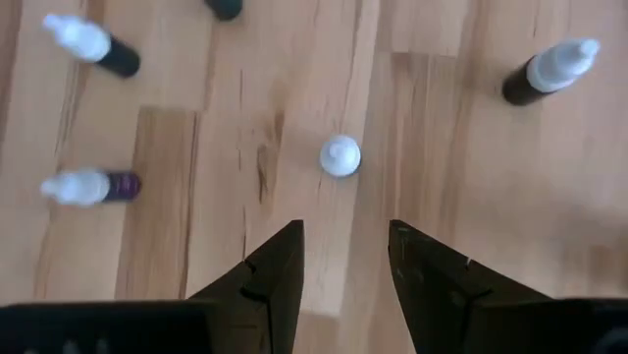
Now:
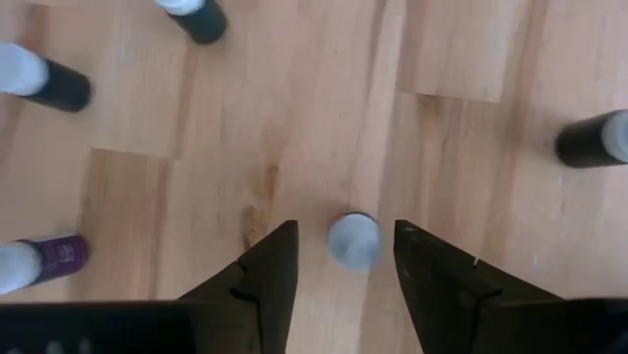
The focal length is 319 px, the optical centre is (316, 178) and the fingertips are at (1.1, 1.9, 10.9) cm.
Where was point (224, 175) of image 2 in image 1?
[242, 122]
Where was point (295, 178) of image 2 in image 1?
[297, 123]
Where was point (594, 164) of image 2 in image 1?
[531, 100]
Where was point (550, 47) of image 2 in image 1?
[498, 9]
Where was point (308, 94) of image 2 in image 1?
[307, 58]
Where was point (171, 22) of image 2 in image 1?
[200, 2]
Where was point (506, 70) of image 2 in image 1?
[463, 28]
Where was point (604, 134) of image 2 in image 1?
[528, 72]
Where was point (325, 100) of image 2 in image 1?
[320, 61]
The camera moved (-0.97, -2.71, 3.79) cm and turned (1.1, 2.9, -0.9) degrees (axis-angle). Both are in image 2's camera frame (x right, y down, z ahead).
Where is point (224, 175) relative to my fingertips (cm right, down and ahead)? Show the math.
Same point in image 1: (242, 122)
Lens distortion: small
With the camera's turn undone = (242, 122) rotated by (-1.1, -2.9, 0.9) degrees = (226, 126)
Disparity in y = 126 − 175 = -49 px
Pixels from centre = 126 − 178 = -52 px
Depth = (focal length × move down − pixels from centre × move ahead) ÷ disparity = (319 × (-2.71) − (-52) × 3.79) ÷ (-49) = (-864.49 − (-197.08)) ÷ (-49) = -667.41 ÷ (-49) = 13.6 cm
Right of the camera = (x − centre x) × depth ÷ focal length = (224 − 316) × 13.6 ÷ 319 = -3.9 cm
Down from the camera = (y − centre y) × depth ÷ focal length = (175 − 178) × 13.6 ÷ 319 = -0.1 cm
From the fingertips = (right, down, depth) − fingertips = (-3.9, -0.1, 13.6) − (1.1, 1.9, 10.9) = (-5.0, -2.0, 2.7) cm
Between the fingers? no
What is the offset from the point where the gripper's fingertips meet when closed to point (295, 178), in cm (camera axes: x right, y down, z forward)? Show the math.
Same point in image 1: (297, 123)
Lens distortion: small
With the camera's turn undone = (297, 123) rotated by (-1.1, -2.9, 0.9) degrees = (282, 129)
Disparity in y = 129 − 178 = -49 px
Pixels from centre = 129 − 178 = -49 px
Depth = (focal length × move down − pixels from centre × move ahead) ÷ disparity = (319 × (-2.71) − (-49) × 3.79) ÷ (-49) = (-864.49 − (-185.71)) ÷ (-49) = -678.78 ÷ (-49) = 13.9 cm
Right of the camera = (x − centre x) × depth ÷ focal length = (295 − 316) × 13.9 ÷ 319 = -0.9 cm
Down from the camera = (y − centre y) × depth ÷ focal length = (178 − 178) × 13.9 ÷ 319 = 0.0 cm
From the fingertips = (right, down, depth) − fingertips = (-0.9, 0.0, 13.9) − (1.1, 1.9, 10.9) = (-2.0, -1.9, 3.0) cm
Between the fingers? no
